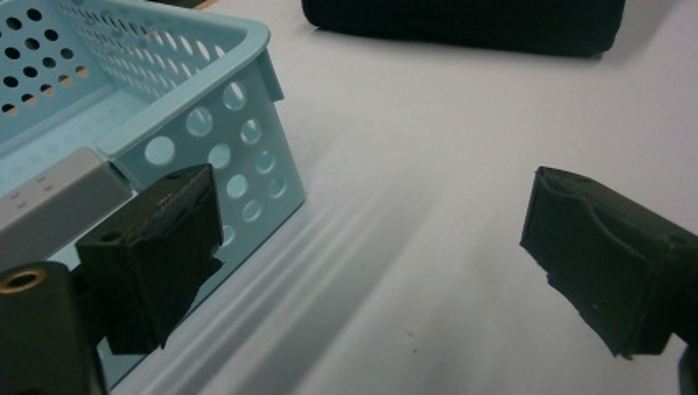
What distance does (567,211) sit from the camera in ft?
0.257

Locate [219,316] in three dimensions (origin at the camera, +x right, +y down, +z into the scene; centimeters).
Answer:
(-5.2, 4.8, 14.4)

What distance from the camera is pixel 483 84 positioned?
0.701 ft

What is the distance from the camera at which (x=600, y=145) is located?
16.4 cm

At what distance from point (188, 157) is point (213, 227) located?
40 mm

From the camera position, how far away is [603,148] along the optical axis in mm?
162

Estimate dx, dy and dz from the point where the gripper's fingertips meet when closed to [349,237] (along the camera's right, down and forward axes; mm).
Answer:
(-4, 22, 50)

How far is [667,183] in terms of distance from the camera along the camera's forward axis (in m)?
0.144

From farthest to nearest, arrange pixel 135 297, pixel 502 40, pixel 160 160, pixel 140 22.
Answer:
pixel 502 40 → pixel 140 22 → pixel 160 160 → pixel 135 297

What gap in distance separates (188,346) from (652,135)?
0.220m

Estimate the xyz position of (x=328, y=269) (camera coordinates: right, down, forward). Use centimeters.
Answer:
(-0.9, 3.0, 14.9)

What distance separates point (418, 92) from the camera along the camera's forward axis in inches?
8.70

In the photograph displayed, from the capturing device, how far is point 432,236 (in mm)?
149

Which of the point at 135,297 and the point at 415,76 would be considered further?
the point at 415,76

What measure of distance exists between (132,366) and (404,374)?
102 millimetres

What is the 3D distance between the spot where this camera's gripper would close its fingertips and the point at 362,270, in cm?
5.1

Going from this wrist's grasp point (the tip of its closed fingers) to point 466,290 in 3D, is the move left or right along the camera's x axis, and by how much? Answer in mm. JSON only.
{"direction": "right", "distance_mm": 38}

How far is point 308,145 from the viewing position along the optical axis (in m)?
0.208

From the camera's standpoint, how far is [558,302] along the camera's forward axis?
0.399ft

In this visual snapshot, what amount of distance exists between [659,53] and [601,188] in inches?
7.43

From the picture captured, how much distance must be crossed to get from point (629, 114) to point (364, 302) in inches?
6.25

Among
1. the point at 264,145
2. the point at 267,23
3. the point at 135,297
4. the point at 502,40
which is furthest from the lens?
the point at 267,23

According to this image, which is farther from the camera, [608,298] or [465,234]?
[465,234]

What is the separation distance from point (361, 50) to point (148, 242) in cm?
24.8

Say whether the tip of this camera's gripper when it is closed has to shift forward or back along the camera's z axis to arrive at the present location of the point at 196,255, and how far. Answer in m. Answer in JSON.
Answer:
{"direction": "back", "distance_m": 0.027}

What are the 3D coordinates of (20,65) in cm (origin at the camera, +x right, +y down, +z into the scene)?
(-25.7, -10.4, 27.8)

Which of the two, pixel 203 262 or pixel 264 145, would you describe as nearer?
pixel 203 262
